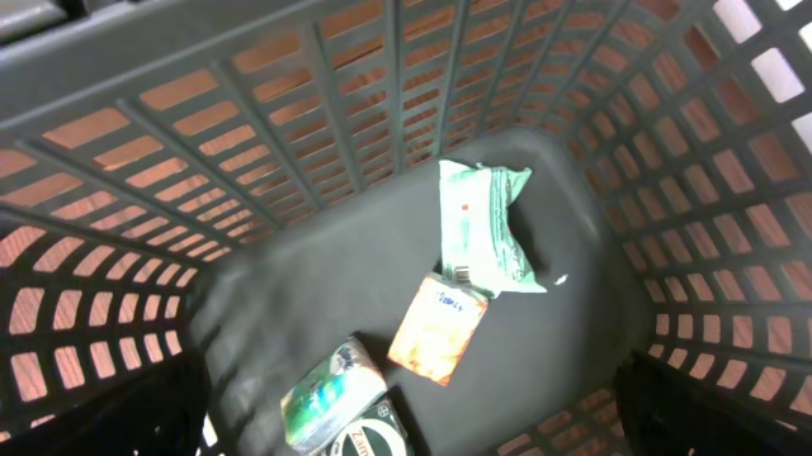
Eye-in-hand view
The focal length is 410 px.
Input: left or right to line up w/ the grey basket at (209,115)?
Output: left
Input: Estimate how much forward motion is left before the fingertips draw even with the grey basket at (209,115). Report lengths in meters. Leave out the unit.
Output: 0.11
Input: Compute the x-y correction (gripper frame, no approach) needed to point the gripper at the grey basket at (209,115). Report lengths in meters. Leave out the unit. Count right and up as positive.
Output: [-0.09, 0.04]
